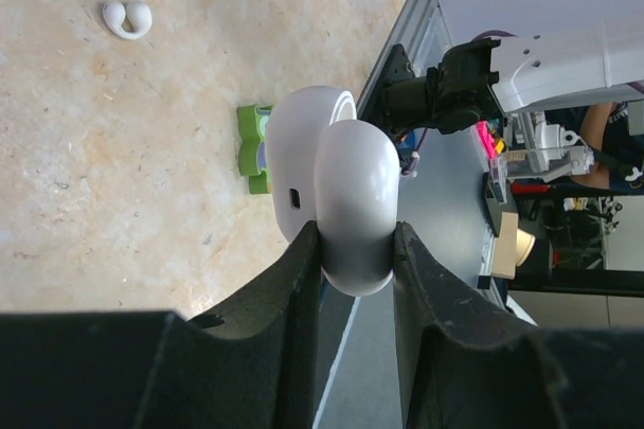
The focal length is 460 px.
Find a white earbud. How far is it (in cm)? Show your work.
Position in the image: (135, 13)
Edges: (105, 20), (151, 20)
Size in the image = 151 - 105 = 46 px
Actual size ≈ 2.6 cm
Depth = focal length * actual size / size in the image = 460 * 2.6 / 46 = 26.0 cm
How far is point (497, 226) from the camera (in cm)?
101.6
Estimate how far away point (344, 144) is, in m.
0.120
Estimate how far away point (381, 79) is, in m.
0.572
